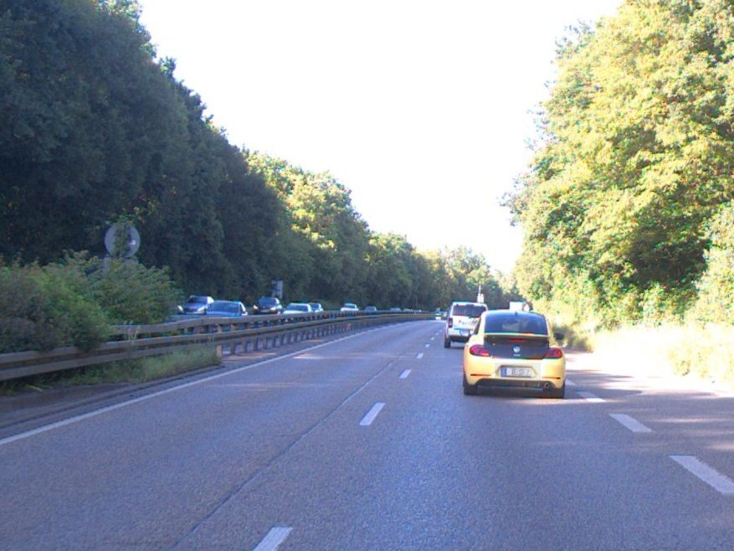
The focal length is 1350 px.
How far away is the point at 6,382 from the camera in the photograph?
17797 millimetres

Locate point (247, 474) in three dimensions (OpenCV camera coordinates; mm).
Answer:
(-1044, 1664, 12005)

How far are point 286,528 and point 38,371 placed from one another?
9.87 metres

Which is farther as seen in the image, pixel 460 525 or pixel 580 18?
pixel 580 18

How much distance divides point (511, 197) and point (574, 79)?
522 inches

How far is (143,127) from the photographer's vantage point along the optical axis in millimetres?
75397

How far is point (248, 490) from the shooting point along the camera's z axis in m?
11.1

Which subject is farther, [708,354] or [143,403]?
[708,354]

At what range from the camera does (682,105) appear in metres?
46.4

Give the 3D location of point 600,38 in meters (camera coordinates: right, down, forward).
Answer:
(10.97, -10.59, 63.00)

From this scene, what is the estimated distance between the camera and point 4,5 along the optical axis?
194 feet

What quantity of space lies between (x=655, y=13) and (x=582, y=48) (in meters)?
15.7

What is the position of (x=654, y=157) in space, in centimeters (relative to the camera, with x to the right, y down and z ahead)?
(1110, -437, 5147)

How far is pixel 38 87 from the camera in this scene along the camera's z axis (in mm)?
60032

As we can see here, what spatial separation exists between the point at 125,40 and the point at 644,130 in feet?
110

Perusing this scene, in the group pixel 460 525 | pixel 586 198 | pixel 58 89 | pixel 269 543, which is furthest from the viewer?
pixel 58 89

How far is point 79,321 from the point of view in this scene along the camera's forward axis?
66.3 feet

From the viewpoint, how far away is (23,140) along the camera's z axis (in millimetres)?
60123

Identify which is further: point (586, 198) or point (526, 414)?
point (586, 198)

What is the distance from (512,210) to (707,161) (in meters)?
25.8

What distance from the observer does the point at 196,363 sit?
27708 mm

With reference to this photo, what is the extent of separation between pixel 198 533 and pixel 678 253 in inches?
2152

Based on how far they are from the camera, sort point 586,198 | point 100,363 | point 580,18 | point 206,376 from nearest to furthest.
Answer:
1. point 100,363
2. point 206,376
3. point 586,198
4. point 580,18
